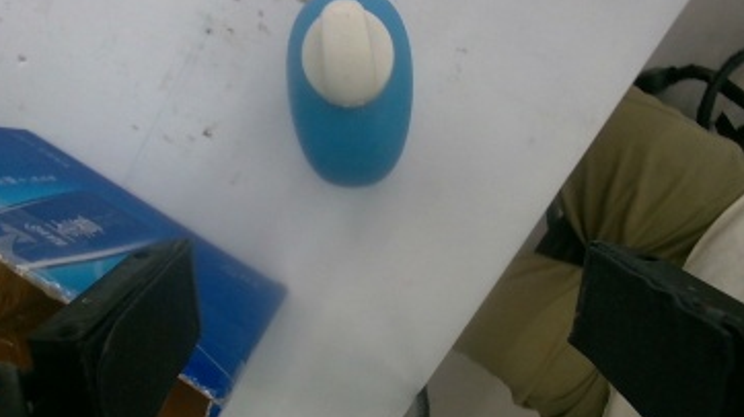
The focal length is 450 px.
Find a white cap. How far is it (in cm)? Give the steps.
Position in the image: (348, 56)
Edges: (318, 91), (377, 19)
Size in pixels = sqrt((377 - 318)^2 + (91 - 19)^2) = 93 px
Real size ≈ 3.1 cm
Distance from the camera = focal length * real size / size in pixels = 450 * 3.1 / 93 = 15.0 cm
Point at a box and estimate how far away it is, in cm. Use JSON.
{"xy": [21, 224], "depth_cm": 22.6}
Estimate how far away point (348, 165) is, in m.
0.192
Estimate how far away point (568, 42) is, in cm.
33.0
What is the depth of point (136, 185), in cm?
35.6
